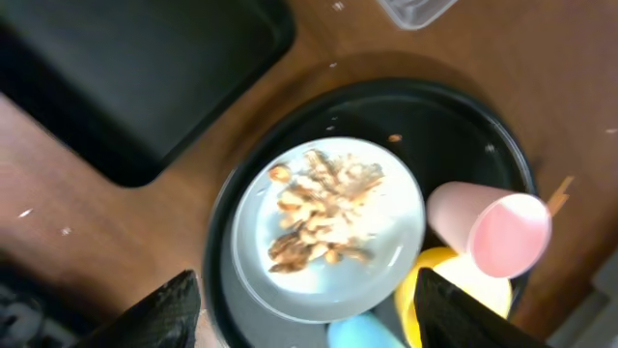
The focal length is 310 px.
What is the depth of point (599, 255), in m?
0.412
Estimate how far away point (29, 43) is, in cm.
23.3
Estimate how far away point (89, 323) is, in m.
0.279
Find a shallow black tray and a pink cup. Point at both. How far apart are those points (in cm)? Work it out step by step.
Shallow black tray: at (458, 145), depth: about 32.7 cm
Pink cup: at (507, 236), depth: about 29.5 cm
Offset in the image plane: about 9.5 cm
Depth offset = 32.7 - 29.5 = 3.2 cm
Straight-line distance = sqrt(offset in the image plane^2 + depth offset^2) = sqrt(9.5^2 + 3.2^2) = 10.0 cm
